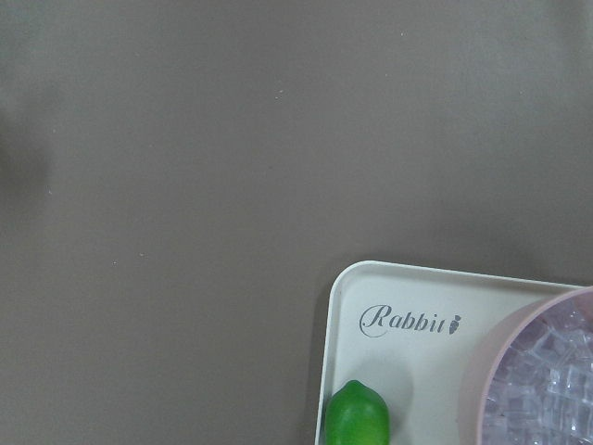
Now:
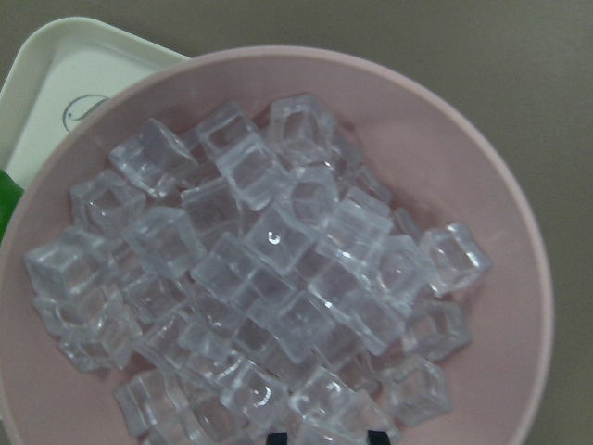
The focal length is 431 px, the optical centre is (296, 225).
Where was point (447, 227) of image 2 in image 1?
out of view
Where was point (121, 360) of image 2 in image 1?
out of view
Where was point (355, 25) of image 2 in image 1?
[519, 212]
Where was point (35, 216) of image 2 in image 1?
[481, 422]
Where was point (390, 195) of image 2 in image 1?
out of view
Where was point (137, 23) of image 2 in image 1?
[386, 249]
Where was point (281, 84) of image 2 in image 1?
[566, 301]
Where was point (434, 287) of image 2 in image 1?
out of view
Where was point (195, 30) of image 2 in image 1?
[423, 243]
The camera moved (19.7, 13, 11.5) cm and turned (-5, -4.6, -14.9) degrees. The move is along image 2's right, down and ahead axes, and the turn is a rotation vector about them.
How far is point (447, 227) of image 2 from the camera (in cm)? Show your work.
Same point in image 1: out of view, so can't triangulate
Estimated depth ≈ 19.3 cm
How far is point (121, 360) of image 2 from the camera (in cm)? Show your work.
Same point in image 1: out of view, so can't triangulate
Estimated depth ≈ 18.1 cm
